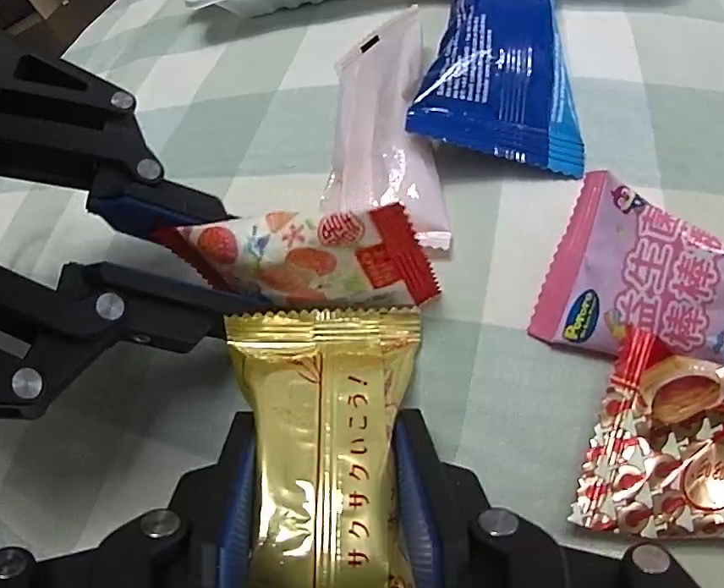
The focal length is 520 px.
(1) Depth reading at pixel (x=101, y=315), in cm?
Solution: 10.5 cm
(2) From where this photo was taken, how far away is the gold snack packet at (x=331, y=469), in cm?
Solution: 9.2 cm
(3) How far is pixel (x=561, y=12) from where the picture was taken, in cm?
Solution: 19.3 cm
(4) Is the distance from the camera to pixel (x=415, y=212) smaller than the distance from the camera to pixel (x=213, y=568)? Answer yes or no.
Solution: no
